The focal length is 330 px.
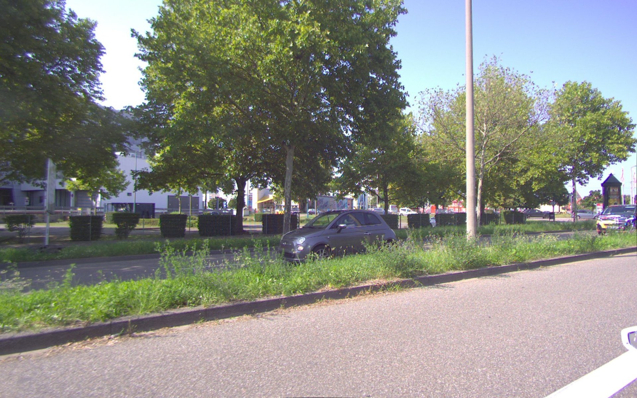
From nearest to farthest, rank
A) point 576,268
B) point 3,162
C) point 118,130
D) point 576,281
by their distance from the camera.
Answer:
point 576,281
point 576,268
point 3,162
point 118,130

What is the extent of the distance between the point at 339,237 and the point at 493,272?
3.62 metres

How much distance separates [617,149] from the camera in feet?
89.0

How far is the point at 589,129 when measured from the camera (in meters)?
28.0

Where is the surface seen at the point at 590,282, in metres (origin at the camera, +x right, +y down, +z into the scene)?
(5.23, 1.51, 6.34)

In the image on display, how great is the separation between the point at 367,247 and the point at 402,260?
28.7 inches

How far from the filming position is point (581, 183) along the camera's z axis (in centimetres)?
3315

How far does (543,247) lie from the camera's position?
9.11 m

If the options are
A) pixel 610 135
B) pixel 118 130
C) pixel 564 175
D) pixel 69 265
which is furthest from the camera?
pixel 564 175

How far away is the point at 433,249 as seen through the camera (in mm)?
7401

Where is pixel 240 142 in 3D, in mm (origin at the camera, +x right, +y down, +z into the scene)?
(-4112, -2867, 16664)

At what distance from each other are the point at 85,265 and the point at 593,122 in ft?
125

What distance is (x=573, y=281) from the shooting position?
6441 millimetres

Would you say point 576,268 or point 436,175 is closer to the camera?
point 576,268

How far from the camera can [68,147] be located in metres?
17.6

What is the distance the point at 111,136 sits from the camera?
62.5 ft

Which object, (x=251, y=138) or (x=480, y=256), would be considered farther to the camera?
(x=251, y=138)

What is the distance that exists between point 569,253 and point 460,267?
4.76 meters

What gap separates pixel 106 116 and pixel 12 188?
65815mm

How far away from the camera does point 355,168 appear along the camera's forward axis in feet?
102

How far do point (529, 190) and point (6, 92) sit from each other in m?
43.0

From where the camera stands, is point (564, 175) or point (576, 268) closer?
point (576, 268)

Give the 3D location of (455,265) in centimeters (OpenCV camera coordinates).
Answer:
(280, 130, 682)
